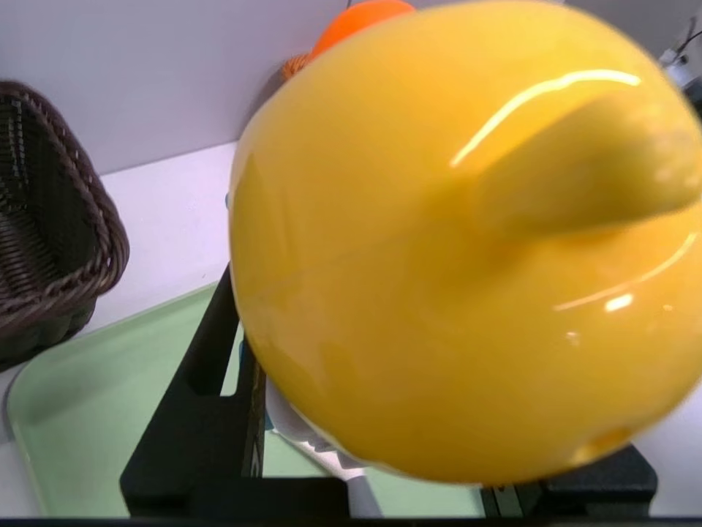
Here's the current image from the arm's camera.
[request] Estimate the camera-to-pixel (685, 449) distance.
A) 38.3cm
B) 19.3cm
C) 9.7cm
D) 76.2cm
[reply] A
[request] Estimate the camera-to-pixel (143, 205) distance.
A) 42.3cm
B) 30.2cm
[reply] A
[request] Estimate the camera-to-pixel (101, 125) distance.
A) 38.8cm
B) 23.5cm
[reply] A
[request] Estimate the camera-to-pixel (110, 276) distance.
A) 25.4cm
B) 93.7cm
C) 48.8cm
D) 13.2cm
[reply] A
